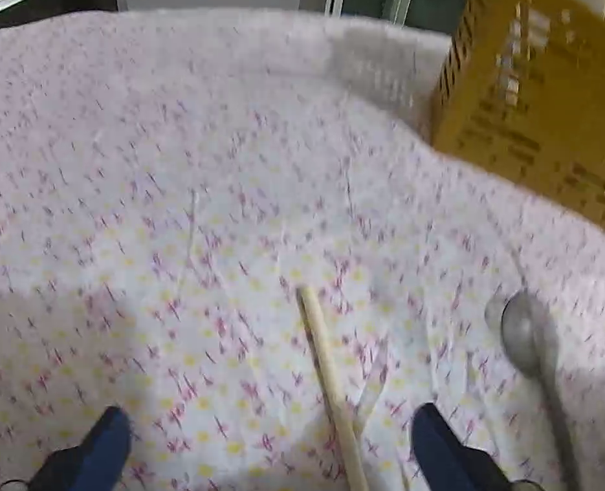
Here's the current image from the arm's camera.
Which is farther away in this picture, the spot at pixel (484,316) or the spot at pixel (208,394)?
the spot at pixel (484,316)

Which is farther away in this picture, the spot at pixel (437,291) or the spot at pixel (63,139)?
the spot at pixel (63,139)

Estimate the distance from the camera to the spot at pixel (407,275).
6.9 inches

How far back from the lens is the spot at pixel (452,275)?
7.1 inches

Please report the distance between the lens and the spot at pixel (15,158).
7.5 inches

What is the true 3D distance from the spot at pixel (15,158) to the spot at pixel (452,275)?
9.8 inches

